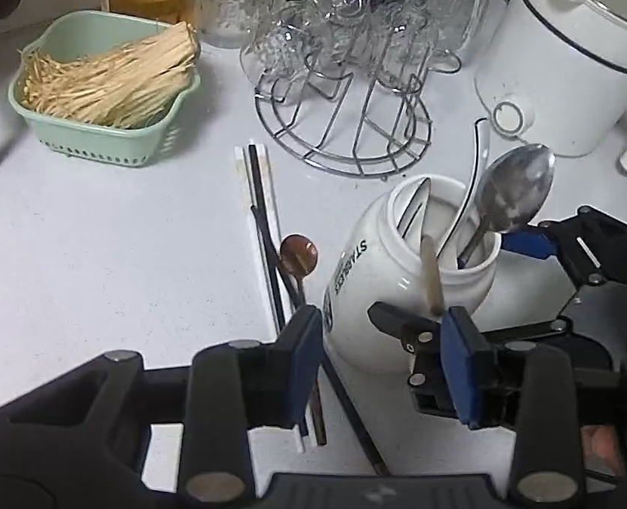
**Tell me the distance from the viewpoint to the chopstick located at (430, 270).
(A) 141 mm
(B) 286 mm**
B

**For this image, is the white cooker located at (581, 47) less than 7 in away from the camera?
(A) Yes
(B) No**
B

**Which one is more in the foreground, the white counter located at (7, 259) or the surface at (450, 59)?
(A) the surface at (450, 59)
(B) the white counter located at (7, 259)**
B

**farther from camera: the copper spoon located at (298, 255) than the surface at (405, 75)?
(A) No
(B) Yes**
A

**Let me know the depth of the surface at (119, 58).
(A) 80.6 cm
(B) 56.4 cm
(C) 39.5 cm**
C

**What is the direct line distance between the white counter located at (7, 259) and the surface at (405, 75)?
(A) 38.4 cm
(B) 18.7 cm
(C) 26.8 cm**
A

